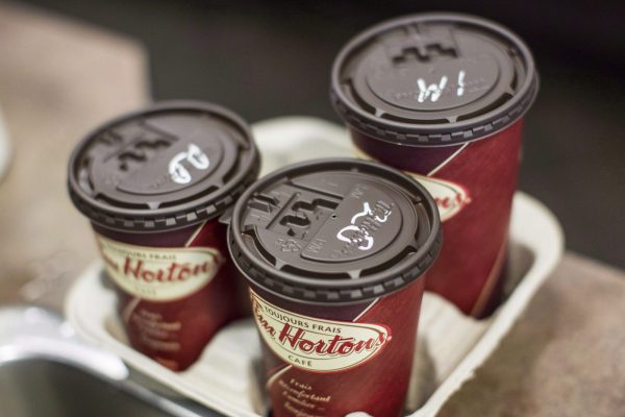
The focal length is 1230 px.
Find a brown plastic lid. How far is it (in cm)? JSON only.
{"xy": [334, 230], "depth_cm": 51.2}
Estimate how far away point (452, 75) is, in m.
0.56
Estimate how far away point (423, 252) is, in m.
0.49
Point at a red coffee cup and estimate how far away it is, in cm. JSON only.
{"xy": [446, 132], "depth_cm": 51.9}
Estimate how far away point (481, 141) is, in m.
0.53
